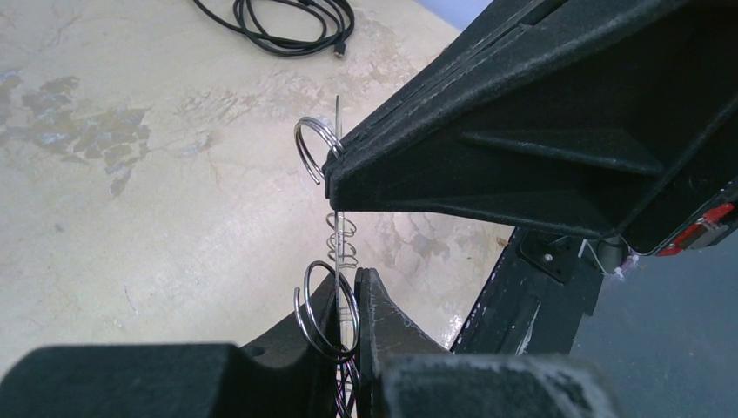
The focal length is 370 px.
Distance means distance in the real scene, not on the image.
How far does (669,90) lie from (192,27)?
57.7 cm

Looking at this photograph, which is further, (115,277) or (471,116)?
(115,277)

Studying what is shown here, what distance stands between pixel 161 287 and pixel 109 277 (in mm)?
46

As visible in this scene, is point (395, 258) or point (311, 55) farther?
point (311, 55)

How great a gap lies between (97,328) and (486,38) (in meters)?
0.379

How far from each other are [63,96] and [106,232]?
18.4 cm

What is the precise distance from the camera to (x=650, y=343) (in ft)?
1.437

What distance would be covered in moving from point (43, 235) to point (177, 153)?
0.142 meters

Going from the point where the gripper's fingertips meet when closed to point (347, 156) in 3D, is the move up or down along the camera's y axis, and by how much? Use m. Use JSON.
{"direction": "up", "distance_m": 0.038}

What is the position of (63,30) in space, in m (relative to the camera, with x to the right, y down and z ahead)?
(-0.383, -0.224, 0.456)

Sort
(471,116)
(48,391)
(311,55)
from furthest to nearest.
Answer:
1. (311,55)
2. (471,116)
3. (48,391)

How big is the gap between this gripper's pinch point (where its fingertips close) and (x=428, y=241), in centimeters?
29.9

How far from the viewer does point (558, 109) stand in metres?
0.083

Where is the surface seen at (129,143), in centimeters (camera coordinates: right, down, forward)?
(-26.9, -7.5, 40.5)

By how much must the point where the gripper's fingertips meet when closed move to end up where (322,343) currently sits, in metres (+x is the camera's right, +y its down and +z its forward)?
(-0.004, 0.005, -0.066)

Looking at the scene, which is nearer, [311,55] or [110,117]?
[110,117]

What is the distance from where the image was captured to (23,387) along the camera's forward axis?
0.103ft

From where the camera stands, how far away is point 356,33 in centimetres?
58.6

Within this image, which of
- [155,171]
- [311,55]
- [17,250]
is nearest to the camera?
[17,250]

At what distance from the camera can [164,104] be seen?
0.439m

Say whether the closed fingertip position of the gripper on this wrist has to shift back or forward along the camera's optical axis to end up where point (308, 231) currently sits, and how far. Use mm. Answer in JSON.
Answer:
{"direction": "forward", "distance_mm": 260}

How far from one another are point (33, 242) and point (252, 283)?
0.648ft

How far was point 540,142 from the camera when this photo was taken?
3.35 inches

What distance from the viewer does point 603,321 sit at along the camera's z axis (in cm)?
43.6

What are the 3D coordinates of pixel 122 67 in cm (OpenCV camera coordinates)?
(-30.7, -17.6, 45.0)

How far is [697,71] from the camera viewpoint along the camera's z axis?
0.247ft

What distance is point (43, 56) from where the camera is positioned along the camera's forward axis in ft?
1.414
